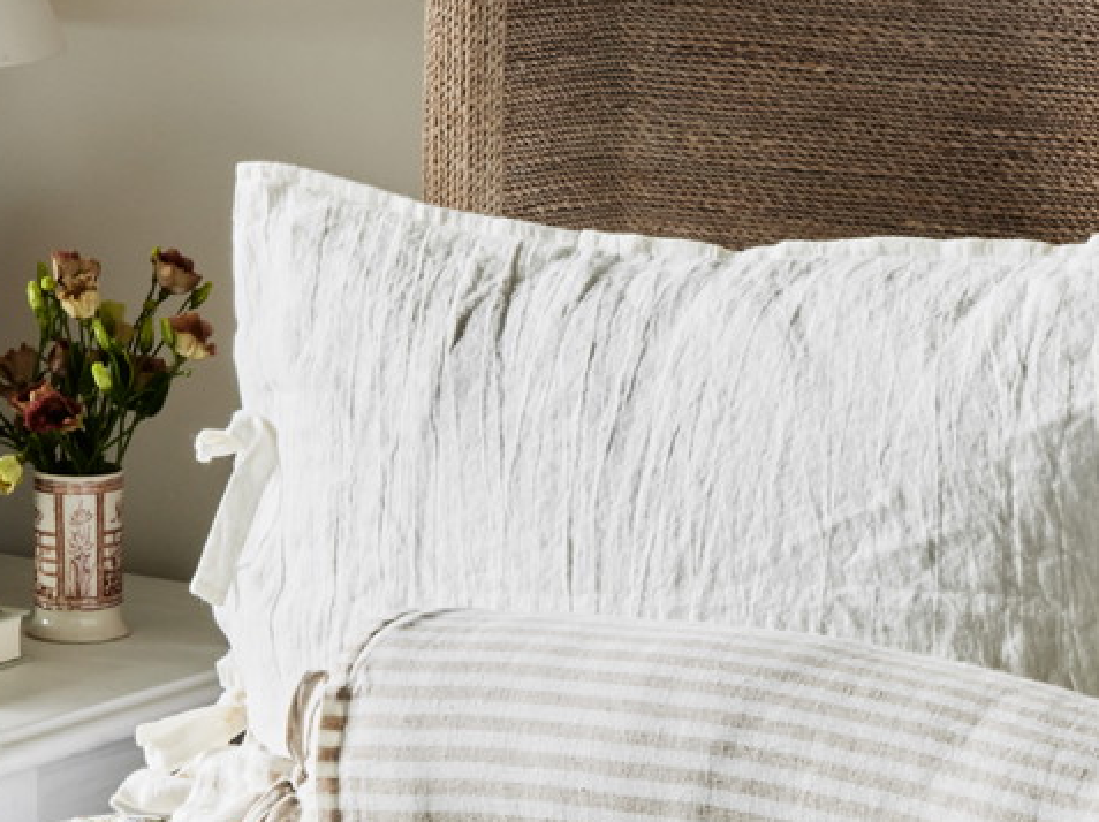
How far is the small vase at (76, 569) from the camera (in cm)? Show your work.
Opposite edges: (74, 476), (78, 644)
True size ≈ 11.0 cm
Apparent size = √((78 − 74)² + (644 − 476)²) = 168 px
Focal length ≈ 6070 px
Distance from the camera = focal length × true size ÷ apparent size = 6070 × 11.0 ÷ 168 = 397.4 cm
